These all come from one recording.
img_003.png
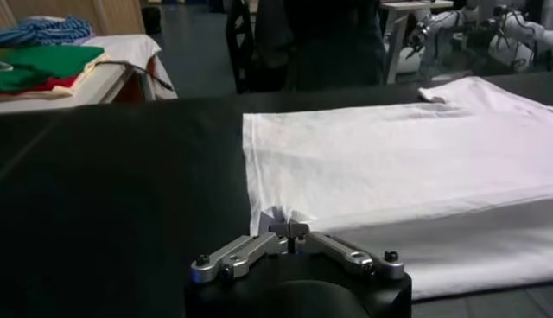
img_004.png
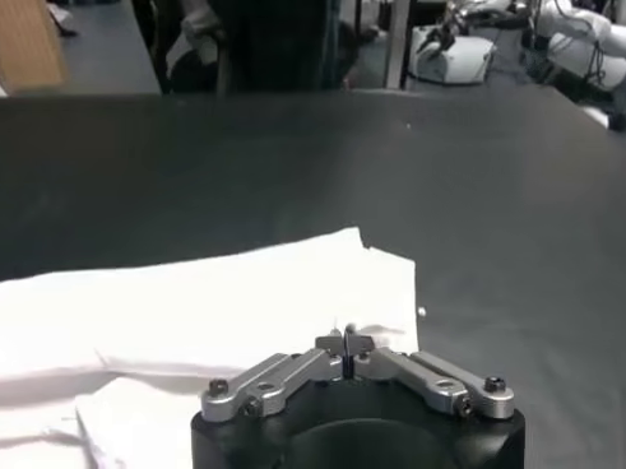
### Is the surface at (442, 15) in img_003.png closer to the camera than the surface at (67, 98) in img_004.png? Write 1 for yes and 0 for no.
0

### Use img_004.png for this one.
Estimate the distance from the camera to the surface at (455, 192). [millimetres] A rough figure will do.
391 mm

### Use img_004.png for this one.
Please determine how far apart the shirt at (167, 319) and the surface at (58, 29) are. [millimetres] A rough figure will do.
4192 mm

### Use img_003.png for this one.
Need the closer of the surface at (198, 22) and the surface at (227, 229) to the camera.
the surface at (227, 229)

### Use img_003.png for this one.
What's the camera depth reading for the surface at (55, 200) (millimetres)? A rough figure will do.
334 mm

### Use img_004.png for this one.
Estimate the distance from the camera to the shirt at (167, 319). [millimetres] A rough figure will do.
265 mm

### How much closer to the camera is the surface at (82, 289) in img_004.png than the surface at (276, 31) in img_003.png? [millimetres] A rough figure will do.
1195 mm

